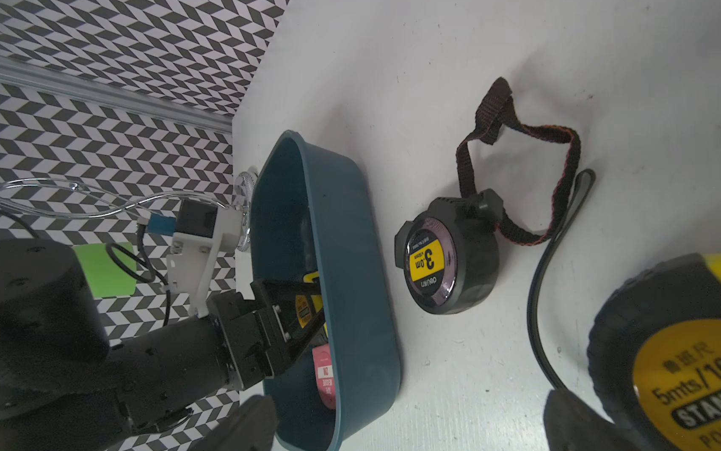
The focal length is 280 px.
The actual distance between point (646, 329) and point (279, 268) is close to 13 inches.
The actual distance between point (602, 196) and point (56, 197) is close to 32 inches.
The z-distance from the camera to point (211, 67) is 23 inches.
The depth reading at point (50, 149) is 23 inches.
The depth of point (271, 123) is 19 inches.
